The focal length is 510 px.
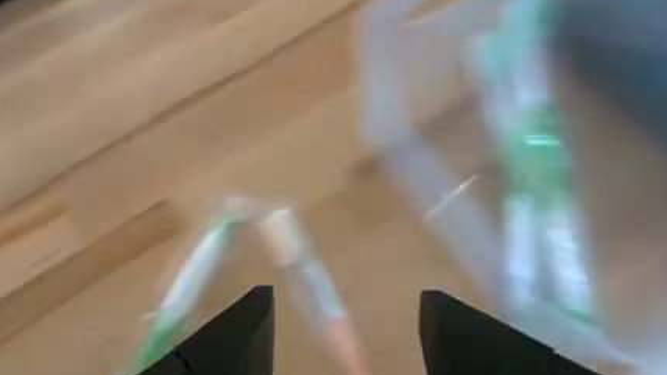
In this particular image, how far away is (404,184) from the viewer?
297 mm

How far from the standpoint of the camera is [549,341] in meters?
0.27

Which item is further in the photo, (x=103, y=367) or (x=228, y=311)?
(x=103, y=367)

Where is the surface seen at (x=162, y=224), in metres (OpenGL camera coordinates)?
(-0.096, -0.021, -0.276)

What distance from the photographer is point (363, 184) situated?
29.5 cm

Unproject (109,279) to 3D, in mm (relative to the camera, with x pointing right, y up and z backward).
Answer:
(-121, -49, -262)

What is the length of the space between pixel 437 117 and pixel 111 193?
0.20 m

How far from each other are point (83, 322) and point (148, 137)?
4.41 inches

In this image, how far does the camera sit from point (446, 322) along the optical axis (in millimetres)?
90

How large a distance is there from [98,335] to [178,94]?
0.15 metres

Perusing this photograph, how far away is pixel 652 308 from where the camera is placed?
0.28 meters

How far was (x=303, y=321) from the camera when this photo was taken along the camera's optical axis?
26.2 cm

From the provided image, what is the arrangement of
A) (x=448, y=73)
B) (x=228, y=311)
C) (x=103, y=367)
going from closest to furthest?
(x=228, y=311) → (x=103, y=367) → (x=448, y=73)

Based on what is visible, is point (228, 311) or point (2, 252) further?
point (2, 252)

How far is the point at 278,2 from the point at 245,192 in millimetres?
137

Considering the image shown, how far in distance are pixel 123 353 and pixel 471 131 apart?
234 millimetres

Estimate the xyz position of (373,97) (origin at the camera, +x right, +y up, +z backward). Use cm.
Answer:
(2.4, 5.5, -31.8)

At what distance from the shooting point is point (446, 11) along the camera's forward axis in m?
0.35

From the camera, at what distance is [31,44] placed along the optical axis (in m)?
0.32

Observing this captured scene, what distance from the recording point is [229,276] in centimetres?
26.8

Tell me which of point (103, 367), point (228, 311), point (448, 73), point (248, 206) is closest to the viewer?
point (228, 311)

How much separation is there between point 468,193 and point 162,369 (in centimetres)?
25.3
